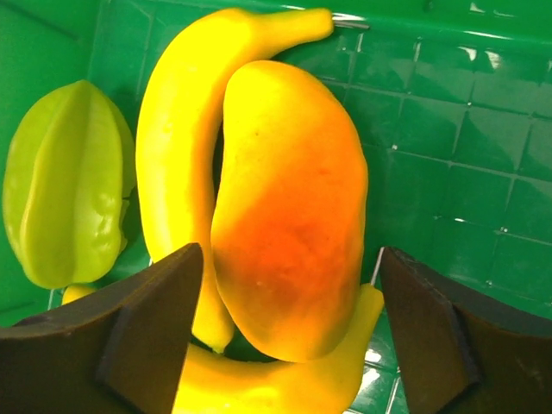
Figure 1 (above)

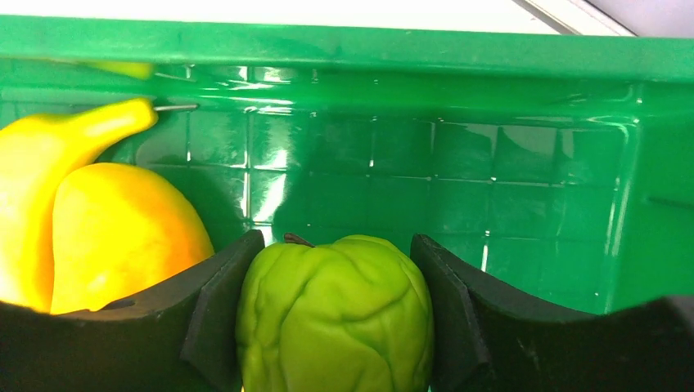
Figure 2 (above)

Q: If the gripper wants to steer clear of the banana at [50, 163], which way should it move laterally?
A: right
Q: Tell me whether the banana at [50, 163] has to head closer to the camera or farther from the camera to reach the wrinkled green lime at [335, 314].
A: closer
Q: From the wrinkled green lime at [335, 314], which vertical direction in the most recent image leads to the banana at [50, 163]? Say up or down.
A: up
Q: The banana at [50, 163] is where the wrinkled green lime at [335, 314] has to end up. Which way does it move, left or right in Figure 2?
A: left
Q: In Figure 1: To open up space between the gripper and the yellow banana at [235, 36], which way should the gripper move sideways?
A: right
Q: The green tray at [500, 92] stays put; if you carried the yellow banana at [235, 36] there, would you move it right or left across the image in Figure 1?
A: right
